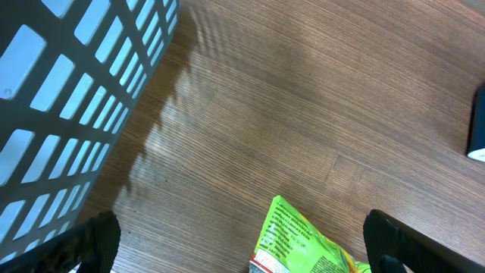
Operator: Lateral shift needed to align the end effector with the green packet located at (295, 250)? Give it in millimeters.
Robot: Probably 54 millimeters right.
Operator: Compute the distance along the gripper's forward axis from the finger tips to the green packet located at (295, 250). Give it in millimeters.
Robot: The green packet located at (295, 250): 104 millimeters.
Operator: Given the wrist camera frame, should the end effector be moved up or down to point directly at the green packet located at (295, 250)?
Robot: Move down in the image.
